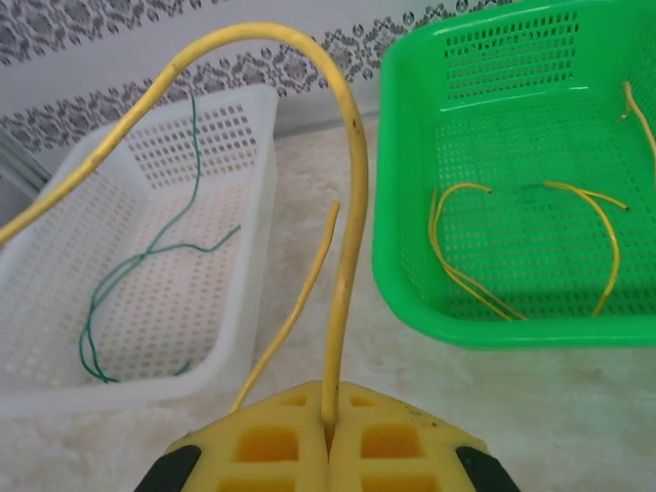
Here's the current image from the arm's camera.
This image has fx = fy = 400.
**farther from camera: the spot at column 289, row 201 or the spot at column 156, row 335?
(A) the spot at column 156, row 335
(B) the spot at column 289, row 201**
(B)

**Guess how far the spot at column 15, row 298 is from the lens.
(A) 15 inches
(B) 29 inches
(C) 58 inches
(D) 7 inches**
(A)

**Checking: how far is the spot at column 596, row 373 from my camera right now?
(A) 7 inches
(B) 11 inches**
(B)

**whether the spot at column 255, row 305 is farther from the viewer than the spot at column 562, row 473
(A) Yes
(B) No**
(A)

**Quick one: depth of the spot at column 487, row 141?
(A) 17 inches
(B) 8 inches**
(A)

